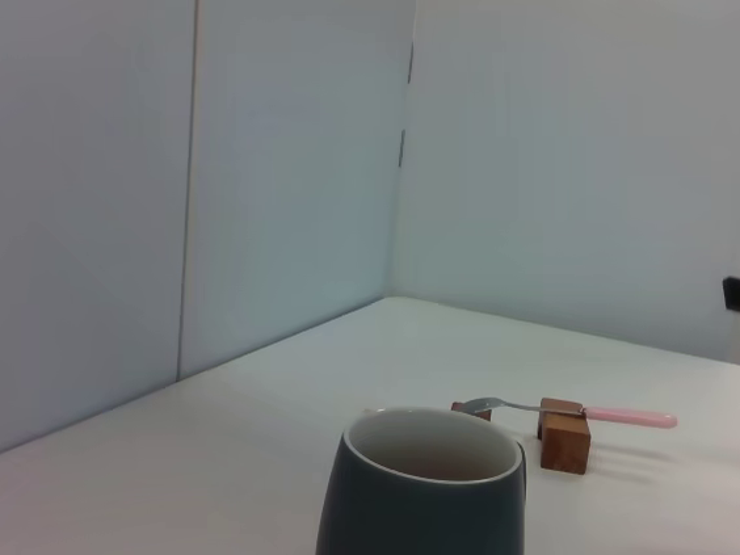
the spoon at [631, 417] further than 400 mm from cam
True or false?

true

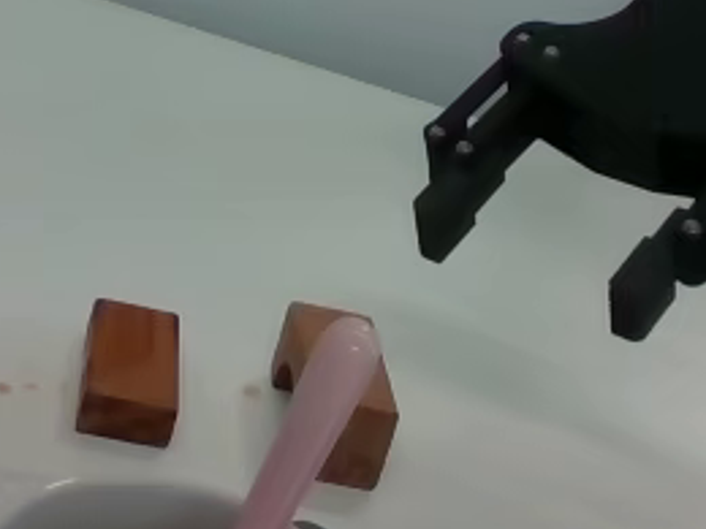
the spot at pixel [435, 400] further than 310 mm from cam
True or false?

true

